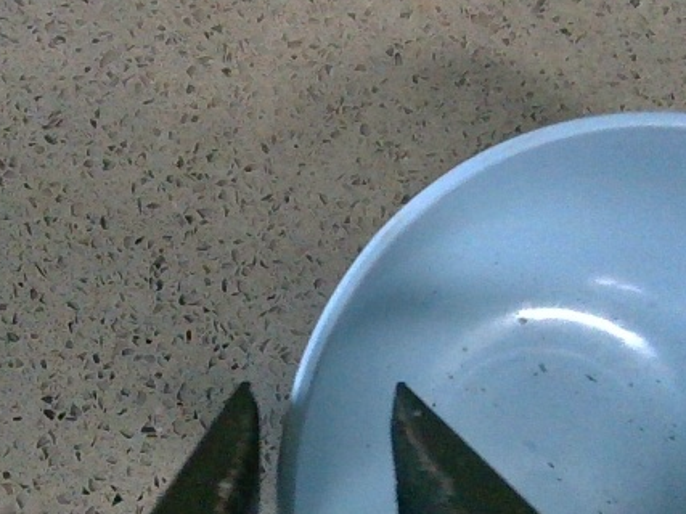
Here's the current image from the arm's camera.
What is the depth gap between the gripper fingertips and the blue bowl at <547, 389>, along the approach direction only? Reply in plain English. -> Looks like 3.8 cm.
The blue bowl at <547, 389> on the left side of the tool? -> nope
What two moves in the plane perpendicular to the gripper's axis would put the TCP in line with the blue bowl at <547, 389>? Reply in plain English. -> Shift 5.9 cm right and 3.0 cm down.
